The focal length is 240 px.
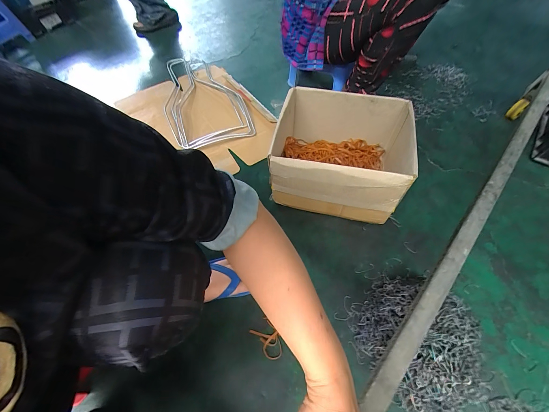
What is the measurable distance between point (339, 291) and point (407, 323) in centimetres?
19.4

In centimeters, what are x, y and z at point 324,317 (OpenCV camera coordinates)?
(5.3, 11.8, 25.4)

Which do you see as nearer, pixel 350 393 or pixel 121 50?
pixel 350 393

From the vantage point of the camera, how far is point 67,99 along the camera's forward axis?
14.5 centimetres

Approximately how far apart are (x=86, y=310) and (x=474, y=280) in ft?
2.400

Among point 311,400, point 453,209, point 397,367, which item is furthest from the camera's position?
point 453,209

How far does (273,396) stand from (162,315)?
40.2cm

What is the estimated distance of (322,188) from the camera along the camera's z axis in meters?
0.557

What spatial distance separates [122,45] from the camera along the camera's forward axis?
1335 millimetres

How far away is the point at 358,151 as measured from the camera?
73.6 centimetres

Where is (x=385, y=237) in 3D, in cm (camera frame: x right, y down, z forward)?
(29.3, 8.4, 63.3)

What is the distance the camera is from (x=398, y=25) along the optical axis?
56.2cm

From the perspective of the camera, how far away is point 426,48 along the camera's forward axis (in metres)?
1.095

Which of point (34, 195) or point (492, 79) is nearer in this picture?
point (34, 195)

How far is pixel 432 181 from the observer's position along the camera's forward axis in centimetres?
72.2

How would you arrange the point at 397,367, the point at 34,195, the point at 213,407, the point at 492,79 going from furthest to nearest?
1. the point at 492,79
2. the point at 213,407
3. the point at 397,367
4. the point at 34,195

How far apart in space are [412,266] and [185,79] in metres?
1.034

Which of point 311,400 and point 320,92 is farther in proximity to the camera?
point 320,92

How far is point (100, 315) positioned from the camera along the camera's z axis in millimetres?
175

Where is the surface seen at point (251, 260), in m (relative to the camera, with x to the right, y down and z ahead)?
(-0.025, 0.059, 0.262)

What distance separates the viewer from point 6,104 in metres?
0.119

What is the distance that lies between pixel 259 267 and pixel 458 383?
1.279 ft

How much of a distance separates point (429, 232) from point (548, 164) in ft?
1.616
